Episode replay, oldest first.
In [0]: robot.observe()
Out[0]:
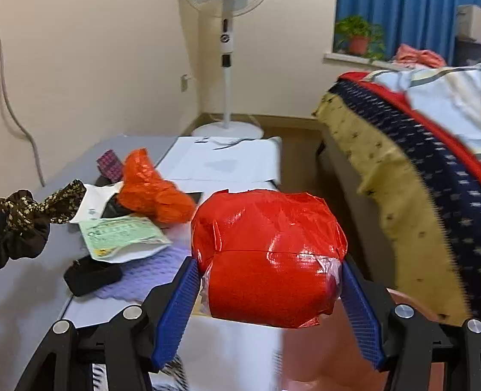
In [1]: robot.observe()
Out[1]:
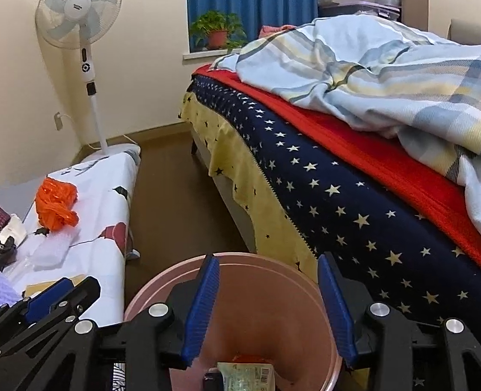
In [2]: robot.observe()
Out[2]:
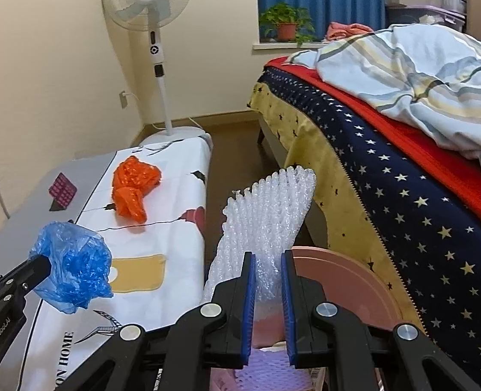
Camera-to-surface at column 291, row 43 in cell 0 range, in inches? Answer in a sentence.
The surface at column 291, row 43 in cell 0 lies at roughly 51.3 inches from the camera.

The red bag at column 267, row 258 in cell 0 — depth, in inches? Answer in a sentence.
The estimated depth of the red bag at column 267, row 258 in cell 0 from the camera is 4.1 inches.

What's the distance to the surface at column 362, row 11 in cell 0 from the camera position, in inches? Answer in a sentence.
Relative to the camera, the surface at column 362, row 11 in cell 0 sits at a depth of 61.0 inches.

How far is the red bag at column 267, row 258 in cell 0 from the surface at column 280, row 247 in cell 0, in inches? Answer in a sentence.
Measured point to point, the red bag at column 267, row 258 in cell 0 and the surface at column 280, row 247 in cell 0 are 0.3 inches apart.

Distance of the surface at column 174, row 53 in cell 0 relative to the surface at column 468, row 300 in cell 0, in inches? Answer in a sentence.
The segment joining the surface at column 468, row 300 in cell 0 and the surface at column 174, row 53 in cell 0 has a length of 51.2 inches.

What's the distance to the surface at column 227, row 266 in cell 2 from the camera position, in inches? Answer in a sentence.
The surface at column 227, row 266 in cell 2 lies at roughly 5.9 inches from the camera.

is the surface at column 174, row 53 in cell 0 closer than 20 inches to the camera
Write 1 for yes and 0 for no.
0

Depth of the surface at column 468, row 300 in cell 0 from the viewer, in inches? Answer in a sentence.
Seen from the camera, the surface at column 468, row 300 in cell 0 lies at a depth of 7.7 inches.

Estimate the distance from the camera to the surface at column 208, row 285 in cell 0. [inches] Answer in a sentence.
The surface at column 208, row 285 in cell 0 appears at a camera distance of 4.0 inches.

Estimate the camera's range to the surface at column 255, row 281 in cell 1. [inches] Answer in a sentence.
The surface at column 255, row 281 in cell 1 appears at a camera distance of 13.9 inches.

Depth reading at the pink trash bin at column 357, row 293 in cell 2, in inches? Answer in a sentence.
The pink trash bin at column 357, row 293 in cell 2 appears at a camera distance of 12.8 inches.

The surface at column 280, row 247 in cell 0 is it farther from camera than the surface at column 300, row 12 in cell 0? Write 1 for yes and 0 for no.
0

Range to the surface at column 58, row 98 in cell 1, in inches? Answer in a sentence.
The camera depth at the surface at column 58, row 98 in cell 1 is 43.7 inches.

